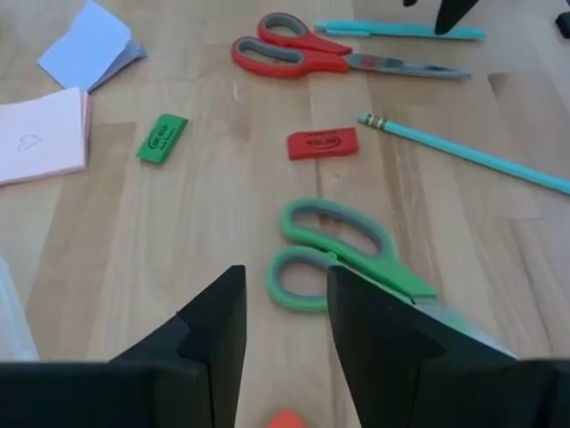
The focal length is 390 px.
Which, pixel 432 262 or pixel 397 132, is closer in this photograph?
pixel 432 262

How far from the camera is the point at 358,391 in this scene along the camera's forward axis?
85 millimetres

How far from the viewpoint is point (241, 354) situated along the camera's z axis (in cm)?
9.3

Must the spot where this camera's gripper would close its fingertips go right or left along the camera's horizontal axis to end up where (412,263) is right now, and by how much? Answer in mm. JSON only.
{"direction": "right", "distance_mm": 76}

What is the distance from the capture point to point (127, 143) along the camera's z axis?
0.291 m

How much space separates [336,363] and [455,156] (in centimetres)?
16.6

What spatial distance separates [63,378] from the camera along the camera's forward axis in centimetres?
3.4

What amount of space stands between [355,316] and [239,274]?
3.1cm

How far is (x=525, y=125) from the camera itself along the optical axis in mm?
292

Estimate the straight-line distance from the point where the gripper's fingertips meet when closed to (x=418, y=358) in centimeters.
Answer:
5.3

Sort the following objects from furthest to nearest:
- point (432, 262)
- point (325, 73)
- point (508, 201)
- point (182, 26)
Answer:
point (182, 26)
point (325, 73)
point (508, 201)
point (432, 262)

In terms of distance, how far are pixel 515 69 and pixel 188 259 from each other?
11.62 inches

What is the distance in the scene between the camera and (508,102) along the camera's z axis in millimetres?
303

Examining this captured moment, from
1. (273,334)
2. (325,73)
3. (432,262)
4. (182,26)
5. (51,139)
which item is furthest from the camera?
(182,26)

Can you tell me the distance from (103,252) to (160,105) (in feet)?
0.438

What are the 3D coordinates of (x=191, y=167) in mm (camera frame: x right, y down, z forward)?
(-69, -34, 278)

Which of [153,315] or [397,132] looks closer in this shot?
[153,315]

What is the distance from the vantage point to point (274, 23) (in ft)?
1.152

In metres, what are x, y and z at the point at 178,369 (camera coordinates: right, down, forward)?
(-0.013, 0.018, 0.045)

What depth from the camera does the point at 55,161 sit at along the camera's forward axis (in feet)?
0.898

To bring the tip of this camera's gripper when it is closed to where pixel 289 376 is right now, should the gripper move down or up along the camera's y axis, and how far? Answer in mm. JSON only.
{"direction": "down", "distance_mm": 68}

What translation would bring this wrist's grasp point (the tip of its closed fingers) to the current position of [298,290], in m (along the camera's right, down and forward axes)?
(0.007, 0.026, 0.121)

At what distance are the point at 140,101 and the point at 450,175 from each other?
0.246 meters

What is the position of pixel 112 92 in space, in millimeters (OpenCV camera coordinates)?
(-149, -105, 319)

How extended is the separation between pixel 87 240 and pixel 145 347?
21.9 centimetres

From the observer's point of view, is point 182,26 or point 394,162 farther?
point 182,26

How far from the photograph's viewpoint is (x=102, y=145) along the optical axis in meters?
0.290
